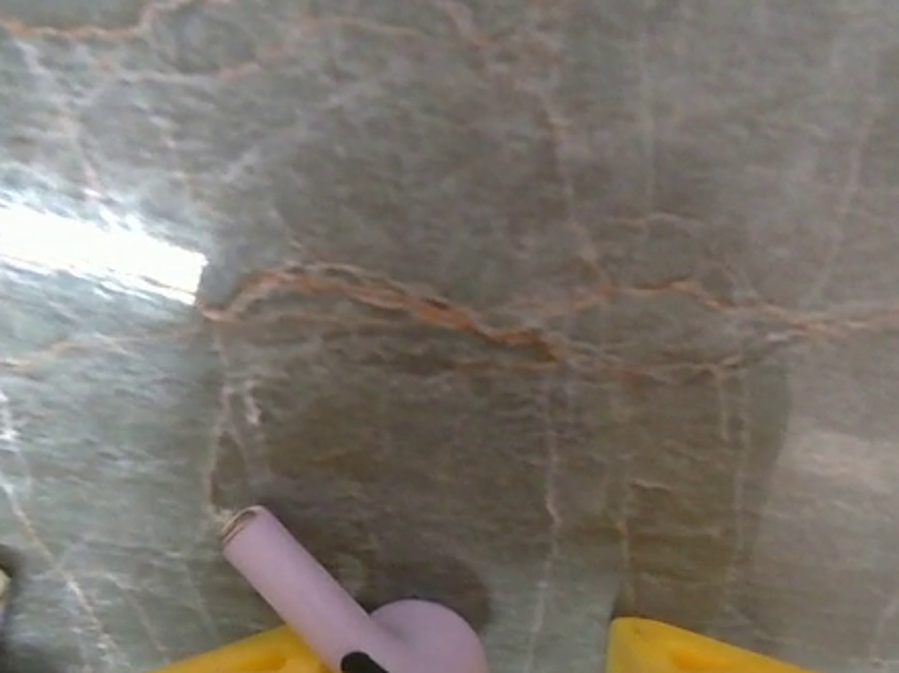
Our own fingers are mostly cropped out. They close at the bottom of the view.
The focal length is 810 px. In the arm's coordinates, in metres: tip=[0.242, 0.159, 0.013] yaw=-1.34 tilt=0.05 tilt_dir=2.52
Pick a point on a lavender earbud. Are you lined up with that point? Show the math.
Lavender earbud: at (407, 657)
Where the gripper would land: (479, 653)
Error right in the picture ≈ -0.008 m
Error up in the picture ≈ 0.007 m
Picture right, in the arm's axes = (cos(yaw), sin(yaw)) = (cos(-1.34), sin(-1.34)) = (0.229, -0.973)
Picture up, in the arm's axes = (-sin(yaw), cos(yaw)) = (0.973, 0.229)
Move = error right · picture right + error up · picture up = -0.008 · (0.229, -0.973) + 0.007 · (0.973, 0.229) = (0.005, 0.009) m
Target = tip + move = (0.242, 0.159) + (0.005, 0.009) = (0.247, 0.168) m
Distance to move = √(0.005² + 0.009²) = 0.010 m
Lined up (within 0.02 m)? 0.010 < 0.02, so yes
